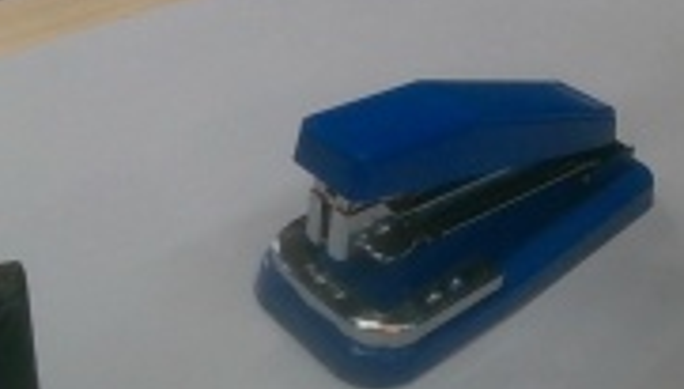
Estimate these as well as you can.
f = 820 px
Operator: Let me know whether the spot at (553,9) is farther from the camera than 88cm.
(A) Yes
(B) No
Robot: B
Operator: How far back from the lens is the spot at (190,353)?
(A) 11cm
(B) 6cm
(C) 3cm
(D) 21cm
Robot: D
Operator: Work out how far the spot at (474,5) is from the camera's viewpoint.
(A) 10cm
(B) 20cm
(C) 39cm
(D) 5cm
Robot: C
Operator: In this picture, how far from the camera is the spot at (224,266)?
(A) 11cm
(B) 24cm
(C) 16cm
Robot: B
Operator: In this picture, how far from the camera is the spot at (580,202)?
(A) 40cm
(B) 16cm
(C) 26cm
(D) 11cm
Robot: C
